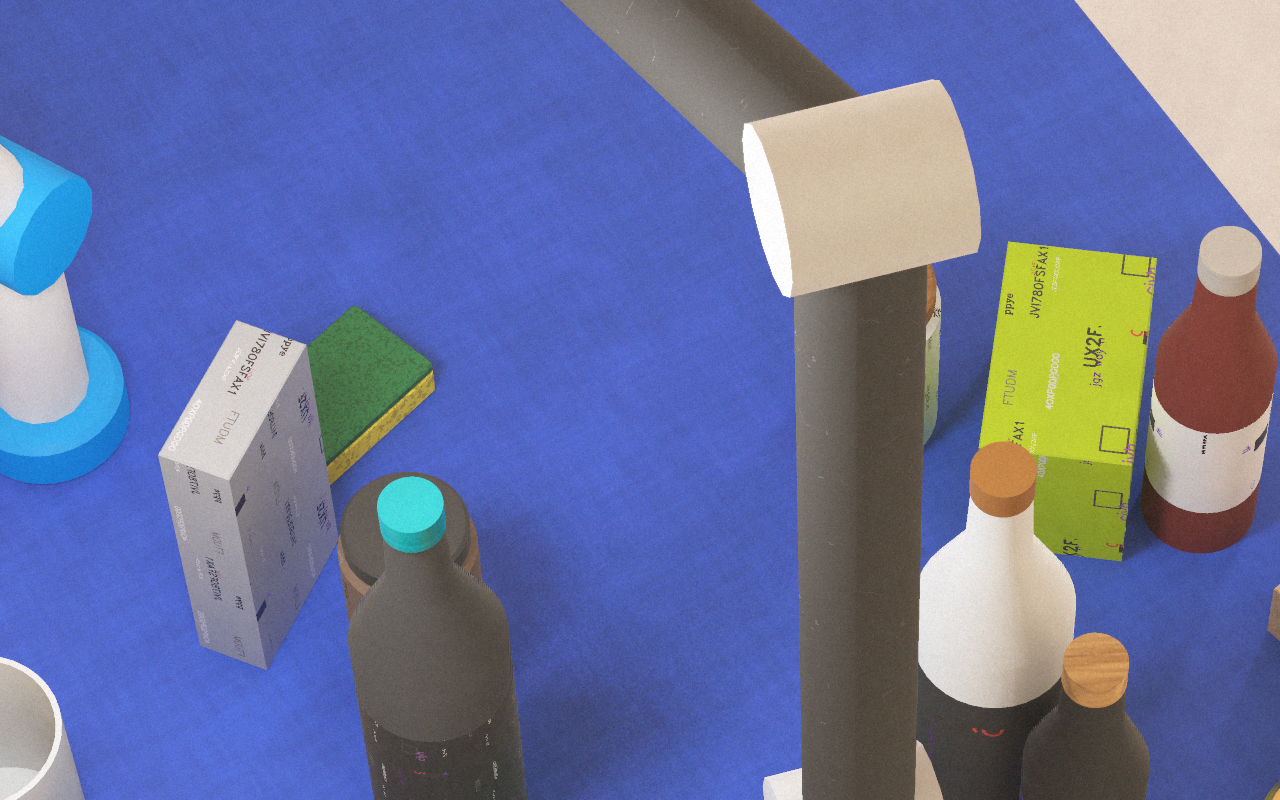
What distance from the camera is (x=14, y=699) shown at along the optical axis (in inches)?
90.01

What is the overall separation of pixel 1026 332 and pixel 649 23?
55.8cm

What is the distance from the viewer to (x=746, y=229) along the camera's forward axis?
2.524 metres

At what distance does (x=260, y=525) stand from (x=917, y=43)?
52.5 cm

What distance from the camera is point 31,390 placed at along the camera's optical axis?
2.401m

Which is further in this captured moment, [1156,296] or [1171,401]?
[1156,296]

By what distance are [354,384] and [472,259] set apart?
11.7 centimetres

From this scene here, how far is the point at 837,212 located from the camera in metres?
1.721

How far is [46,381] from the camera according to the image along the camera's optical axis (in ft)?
7.861

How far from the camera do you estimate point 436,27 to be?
8.554 ft

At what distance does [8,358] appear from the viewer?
237.7 centimetres

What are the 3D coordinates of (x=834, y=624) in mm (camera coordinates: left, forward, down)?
(-83, 1972, 96)

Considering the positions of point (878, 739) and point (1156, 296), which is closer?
point (878, 739)

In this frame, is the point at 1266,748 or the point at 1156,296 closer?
the point at 1266,748

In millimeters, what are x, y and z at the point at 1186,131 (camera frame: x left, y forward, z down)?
(-401, 3383, -197)

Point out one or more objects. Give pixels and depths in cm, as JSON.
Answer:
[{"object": "bottle", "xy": [991, 633], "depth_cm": 214.1}]

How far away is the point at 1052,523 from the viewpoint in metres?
2.379

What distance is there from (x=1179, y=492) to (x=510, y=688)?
38.4cm
